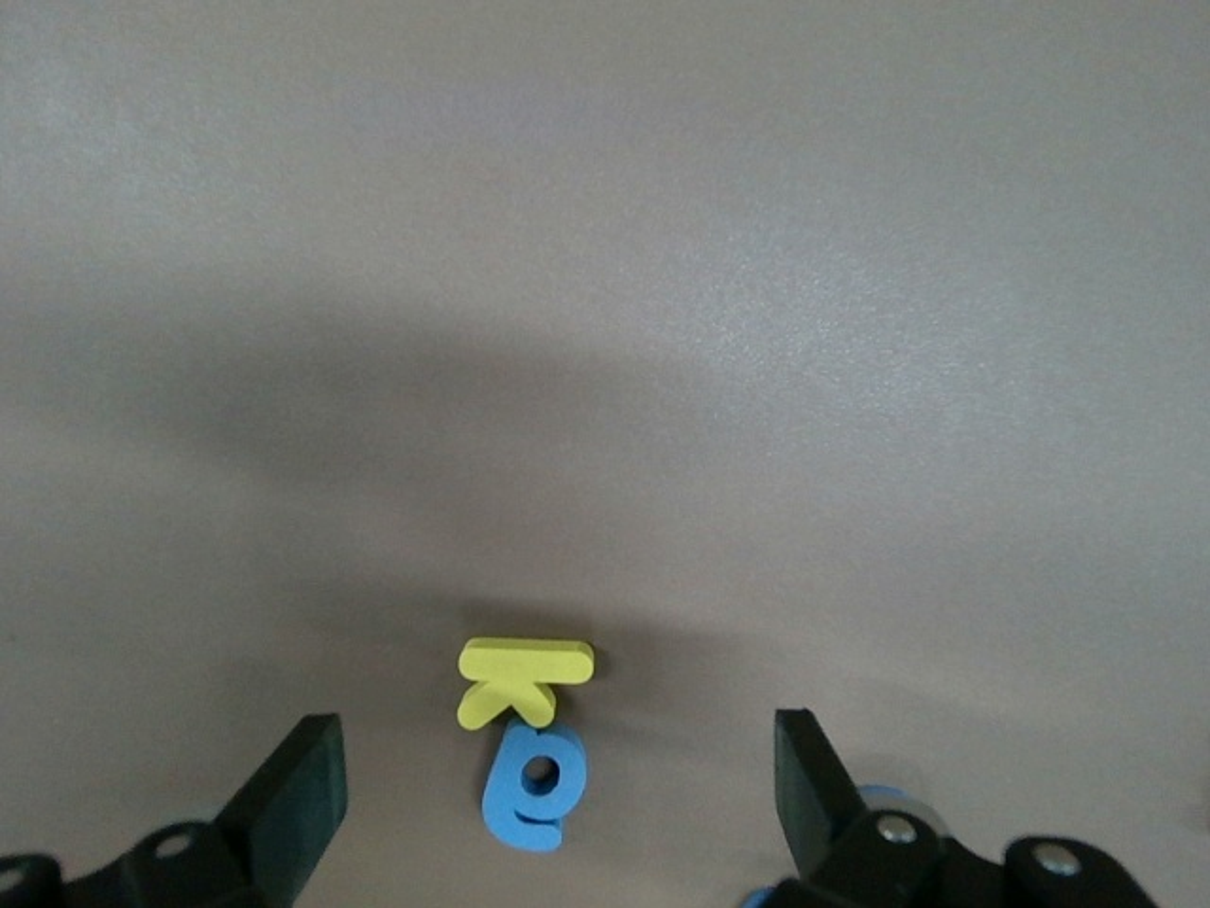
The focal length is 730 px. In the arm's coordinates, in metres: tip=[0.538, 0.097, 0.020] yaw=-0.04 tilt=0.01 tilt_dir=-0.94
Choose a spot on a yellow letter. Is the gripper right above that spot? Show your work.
Yellow letter: at (522, 678)
Spot straight below the gripper: (564, 686)
Gap right in the picture ≈ -0.010 m
Gap up in the picture ≈ 0.003 m
Picture right, in the arm's axes = (cos(yaw), sin(yaw)) = (cos(-0.04), sin(-0.04)) = (0.999, -0.040)
Picture up, in the arm's axes = (-sin(yaw), cos(yaw)) = (0.040, 0.999)
Move = gap right * picture right + gap up * picture up = -0.010 * (0.999, -0.040) + 0.003 * (0.040, 0.999) = (-0.010, 0.003) m
Target = tip + move = (0.538, 0.097) + (-0.010, 0.003) = (0.528, 0.100) m
Distance to move = sqrt((-0.010)^2 + 0.003^2) = 0.010 m
Lined up (within 0.02 m)? 0.010 < 0.02, so yes
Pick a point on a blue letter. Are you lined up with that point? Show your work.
Blue letter: at (535, 797)
Spot straight below the gripper: (564, 686)
Gap right in the picture ≈ -0.008 m
Gap up in the picture ≈ -0.030 m
Picture right, in the arm's axes = (cos(yaw), sin(yaw)) = (cos(-0.04), sin(-0.04)) = (0.999, -0.040)
Picture up, in the arm's axes = (-sin(yaw), cos(yaw)) = (0.040, 0.999)
Move = gap right * picture right + gap up * picture up = -0.008 * (0.999, -0.040) + (-0.030) * (0.040, 0.999) = (-0.009, -0.030) m
Target = tip + move = (0.538, 0.097) + (-0.009, -0.030) = (0.529, 0.067) m
Distance to move = sqrt((-0.009)^2 + (-0.030)^2) = 0.031 m
Lined up (within 0.02 m)? 0.031 >= 0.02, so no
